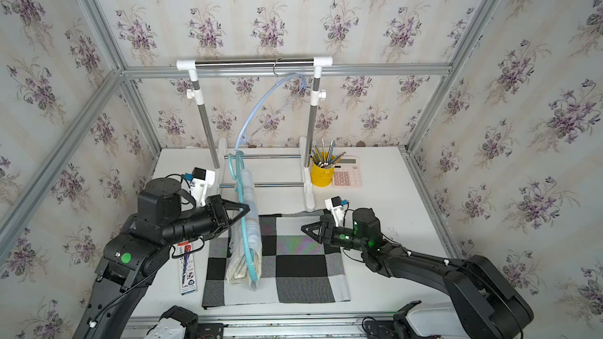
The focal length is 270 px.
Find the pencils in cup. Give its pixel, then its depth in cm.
(322, 158), 106.5 cm
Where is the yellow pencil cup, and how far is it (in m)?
(320, 176), 1.037 m
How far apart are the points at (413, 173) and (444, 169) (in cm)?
12.5
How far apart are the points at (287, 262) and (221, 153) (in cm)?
54.7
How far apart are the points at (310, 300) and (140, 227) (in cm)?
57.2
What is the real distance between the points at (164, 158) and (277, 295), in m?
0.784
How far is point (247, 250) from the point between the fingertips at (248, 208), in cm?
9.1
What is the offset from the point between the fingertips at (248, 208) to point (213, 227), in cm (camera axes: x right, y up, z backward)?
-5.9, -2.5, 8.2
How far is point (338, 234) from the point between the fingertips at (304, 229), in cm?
11.5
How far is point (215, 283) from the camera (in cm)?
83.8
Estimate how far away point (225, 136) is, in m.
1.217
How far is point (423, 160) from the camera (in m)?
1.201
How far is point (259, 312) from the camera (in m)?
0.794
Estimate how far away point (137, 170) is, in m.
1.106
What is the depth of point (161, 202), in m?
0.426
